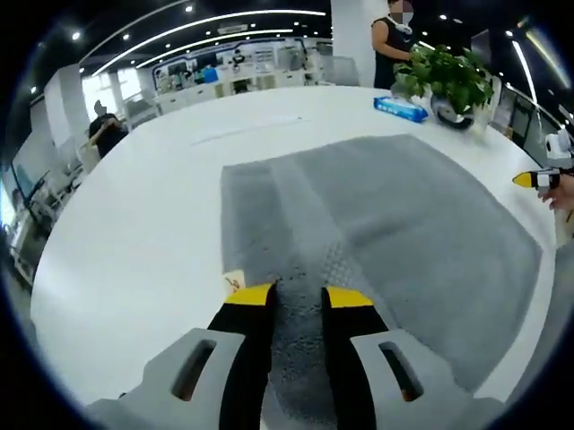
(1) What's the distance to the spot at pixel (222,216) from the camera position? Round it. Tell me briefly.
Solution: I'd estimate 19cm.
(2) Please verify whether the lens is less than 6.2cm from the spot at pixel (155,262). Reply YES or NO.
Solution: NO
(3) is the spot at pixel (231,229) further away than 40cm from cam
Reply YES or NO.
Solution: NO
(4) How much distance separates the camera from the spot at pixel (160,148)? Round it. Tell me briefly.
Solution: I'd estimate 38cm.
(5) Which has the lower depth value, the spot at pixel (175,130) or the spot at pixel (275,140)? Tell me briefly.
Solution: Looks like the spot at pixel (275,140).
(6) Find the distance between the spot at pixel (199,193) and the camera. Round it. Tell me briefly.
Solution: I'd estimate 22cm.
